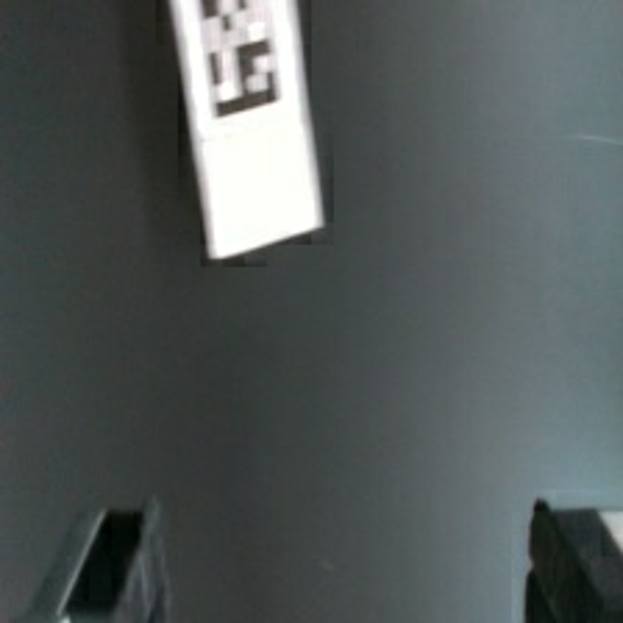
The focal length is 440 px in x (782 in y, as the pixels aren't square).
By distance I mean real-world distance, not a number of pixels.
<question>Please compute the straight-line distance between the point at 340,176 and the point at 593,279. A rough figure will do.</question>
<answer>About 4 inches</answer>
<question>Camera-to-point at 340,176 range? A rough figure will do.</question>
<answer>About 6 inches</answer>
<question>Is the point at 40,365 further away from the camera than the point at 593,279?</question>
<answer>No</answer>
